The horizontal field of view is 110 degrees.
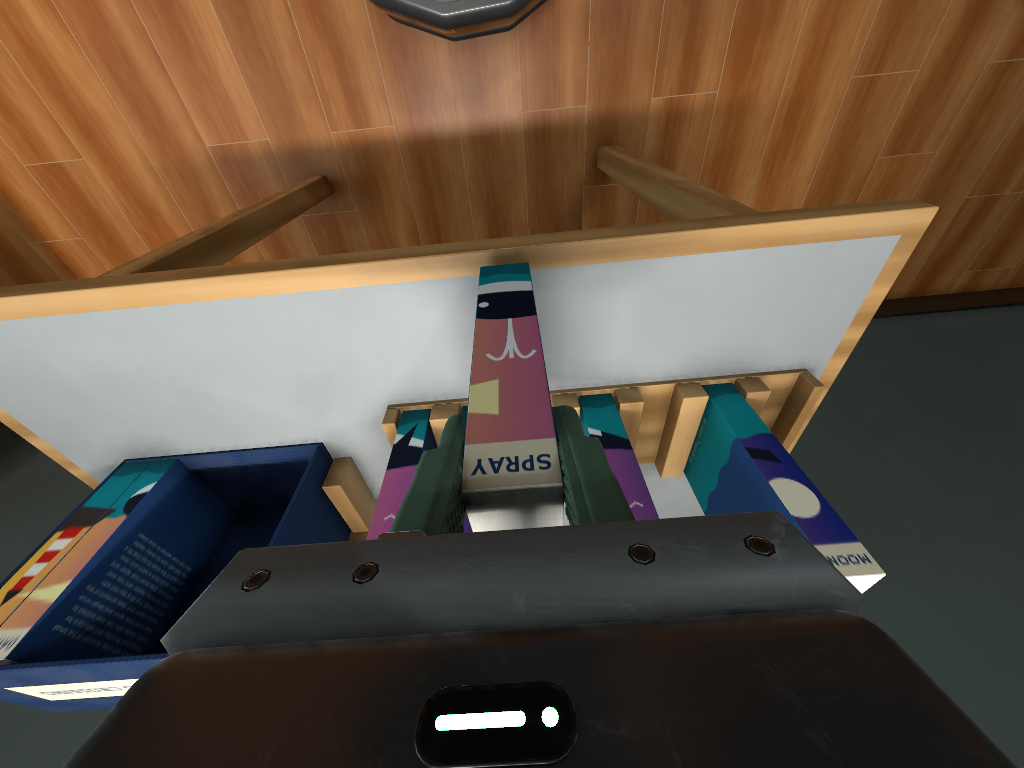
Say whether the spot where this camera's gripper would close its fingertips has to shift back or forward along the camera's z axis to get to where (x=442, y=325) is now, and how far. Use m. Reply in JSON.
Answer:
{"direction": "forward", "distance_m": 0.143}

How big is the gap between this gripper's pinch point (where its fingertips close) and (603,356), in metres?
0.19

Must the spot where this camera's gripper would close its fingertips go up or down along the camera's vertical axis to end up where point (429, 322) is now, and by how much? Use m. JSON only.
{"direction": "up", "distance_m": 0.072}

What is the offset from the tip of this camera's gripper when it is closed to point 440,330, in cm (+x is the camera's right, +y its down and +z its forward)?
(-6.1, -6.6, 14.5)

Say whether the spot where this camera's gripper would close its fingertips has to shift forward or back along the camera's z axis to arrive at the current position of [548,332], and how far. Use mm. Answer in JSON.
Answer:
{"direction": "forward", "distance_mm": 151}

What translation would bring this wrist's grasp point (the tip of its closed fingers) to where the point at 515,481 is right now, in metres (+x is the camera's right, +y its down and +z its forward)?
(0.001, 0.011, -0.044)

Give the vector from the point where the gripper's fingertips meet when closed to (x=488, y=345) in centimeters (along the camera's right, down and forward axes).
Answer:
(-1.2, -3.9, 1.6)

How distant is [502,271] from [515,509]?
0.546 ft

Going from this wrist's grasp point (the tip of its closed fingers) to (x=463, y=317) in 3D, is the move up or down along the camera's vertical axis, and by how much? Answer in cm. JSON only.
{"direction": "up", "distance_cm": 7.5}

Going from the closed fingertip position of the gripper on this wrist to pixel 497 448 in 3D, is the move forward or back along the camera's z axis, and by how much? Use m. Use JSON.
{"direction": "back", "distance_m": 0.033}

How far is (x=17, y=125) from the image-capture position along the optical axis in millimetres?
825

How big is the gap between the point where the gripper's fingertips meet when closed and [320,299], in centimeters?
21.4

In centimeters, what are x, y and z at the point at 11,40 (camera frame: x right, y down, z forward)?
(-101.8, -69.8, 73.9)

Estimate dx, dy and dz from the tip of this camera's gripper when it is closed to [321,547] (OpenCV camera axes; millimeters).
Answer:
(-39, 13, -89)

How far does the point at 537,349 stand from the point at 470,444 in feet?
0.20

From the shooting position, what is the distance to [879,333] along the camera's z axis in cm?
106.5

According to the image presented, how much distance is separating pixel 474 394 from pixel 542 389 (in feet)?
0.09

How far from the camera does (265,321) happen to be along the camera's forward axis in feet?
0.97

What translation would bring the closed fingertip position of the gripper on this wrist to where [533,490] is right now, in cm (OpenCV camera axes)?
(0.7, 1.4, -4.5)

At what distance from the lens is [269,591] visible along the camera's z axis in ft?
0.21
